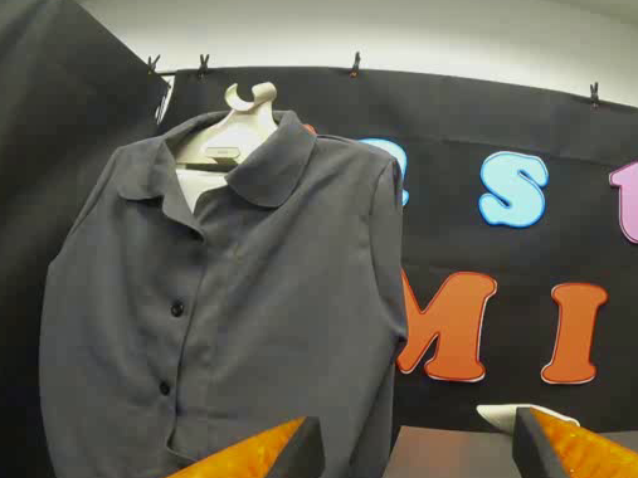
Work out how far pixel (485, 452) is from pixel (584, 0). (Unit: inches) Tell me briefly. The distance is about 106.2 in.
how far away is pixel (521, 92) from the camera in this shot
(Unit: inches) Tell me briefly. Pixel (521, 92) sits about 44.1 in away.
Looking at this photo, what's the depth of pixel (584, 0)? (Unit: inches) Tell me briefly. Around 66.6 in.
